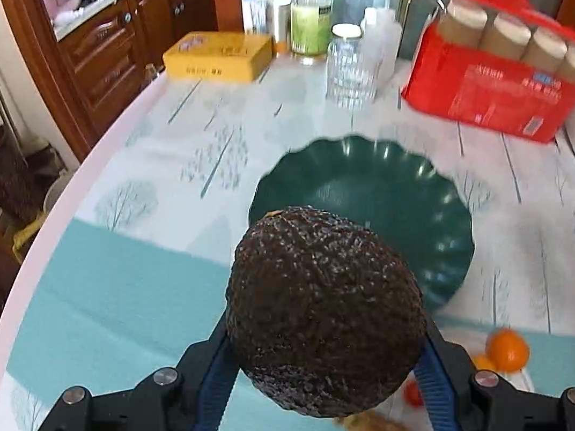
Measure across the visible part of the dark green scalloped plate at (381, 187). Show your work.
True span ~ 23.9 cm
Opposite edges: (279, 161), (472, 255)
Apparent span = sqrt((472 - 279)**2 + (255 - 161)**2) = 215 px
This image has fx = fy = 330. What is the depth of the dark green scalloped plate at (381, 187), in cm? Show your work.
Distance from the camera = focal length * true span / apparent span = 330 * 23.9 / 215 = 36.7 cm
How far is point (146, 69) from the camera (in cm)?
133.8
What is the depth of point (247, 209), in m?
0.37
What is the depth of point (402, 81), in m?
0.53
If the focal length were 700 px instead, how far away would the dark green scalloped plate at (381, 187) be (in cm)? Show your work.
Distance from the camera = focal length * true span / apparent span = 700 * 23.9 / 215 = 77.8 cm
